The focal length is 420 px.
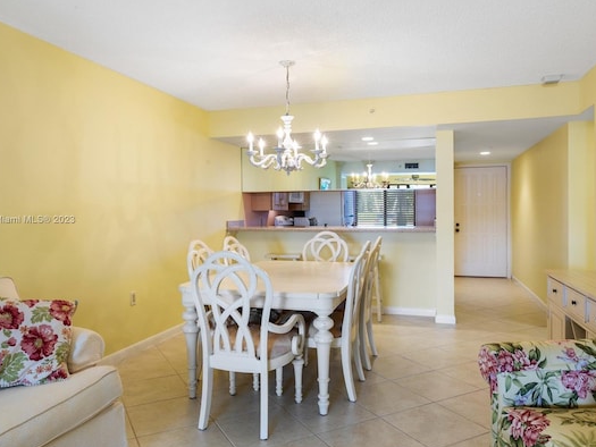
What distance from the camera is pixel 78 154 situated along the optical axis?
306 centimetres

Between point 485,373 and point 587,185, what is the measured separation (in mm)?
3229

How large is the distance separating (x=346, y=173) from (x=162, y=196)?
2445mm

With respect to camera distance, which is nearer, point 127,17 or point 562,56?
point 127,17

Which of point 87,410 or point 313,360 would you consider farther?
point 313,360

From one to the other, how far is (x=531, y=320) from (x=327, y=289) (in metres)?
3.25

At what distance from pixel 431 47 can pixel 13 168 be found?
287cm

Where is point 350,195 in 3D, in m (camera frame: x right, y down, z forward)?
(0.65, -0.35, 5.29)

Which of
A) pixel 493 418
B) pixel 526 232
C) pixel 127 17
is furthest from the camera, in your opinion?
pixel 526 232

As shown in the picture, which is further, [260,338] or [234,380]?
[234,380]

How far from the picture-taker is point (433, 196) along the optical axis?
4919 mm

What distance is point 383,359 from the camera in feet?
11.3

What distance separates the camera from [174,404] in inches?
104

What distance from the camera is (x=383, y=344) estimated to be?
381 cm

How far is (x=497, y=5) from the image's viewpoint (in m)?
2.39

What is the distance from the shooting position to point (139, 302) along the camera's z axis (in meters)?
3.67

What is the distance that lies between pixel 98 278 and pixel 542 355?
2.92 meters

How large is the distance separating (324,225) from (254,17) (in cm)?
328

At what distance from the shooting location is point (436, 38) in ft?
9.25

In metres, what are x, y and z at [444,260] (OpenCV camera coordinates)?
(1.51, 0.38, 4.39)

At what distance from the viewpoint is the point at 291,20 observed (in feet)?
8.37

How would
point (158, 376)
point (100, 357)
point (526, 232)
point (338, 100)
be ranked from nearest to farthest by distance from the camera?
point (100, 357)
point (158, 376)
point (338, 100)
point (526, 232)

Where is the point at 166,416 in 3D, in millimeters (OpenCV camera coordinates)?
(-772, 1135, 2483)
